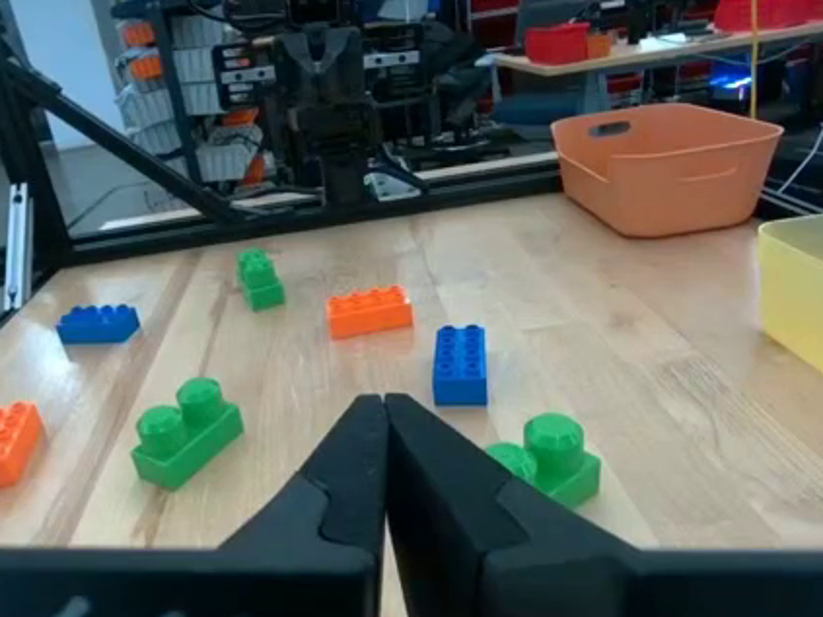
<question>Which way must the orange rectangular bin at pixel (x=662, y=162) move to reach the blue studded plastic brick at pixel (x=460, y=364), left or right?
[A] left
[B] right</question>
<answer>A</answer>
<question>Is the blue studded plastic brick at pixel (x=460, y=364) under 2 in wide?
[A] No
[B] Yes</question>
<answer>B</answer>
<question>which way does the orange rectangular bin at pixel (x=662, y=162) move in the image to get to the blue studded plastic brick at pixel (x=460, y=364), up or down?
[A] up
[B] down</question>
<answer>B</answer>
